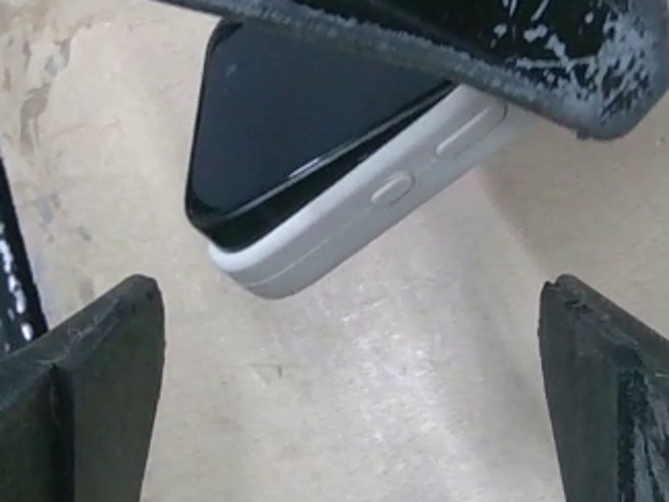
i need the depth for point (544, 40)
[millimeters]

~98 mm

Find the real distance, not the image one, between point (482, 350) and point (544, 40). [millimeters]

~129 mm

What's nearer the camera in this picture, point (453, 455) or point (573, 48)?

Point (573, 48)

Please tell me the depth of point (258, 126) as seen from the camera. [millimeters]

~130 mm

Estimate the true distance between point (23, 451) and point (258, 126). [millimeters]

~59 mm

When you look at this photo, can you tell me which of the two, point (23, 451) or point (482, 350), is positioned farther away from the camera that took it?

Point (482, 350)

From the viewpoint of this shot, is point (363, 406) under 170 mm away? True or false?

False

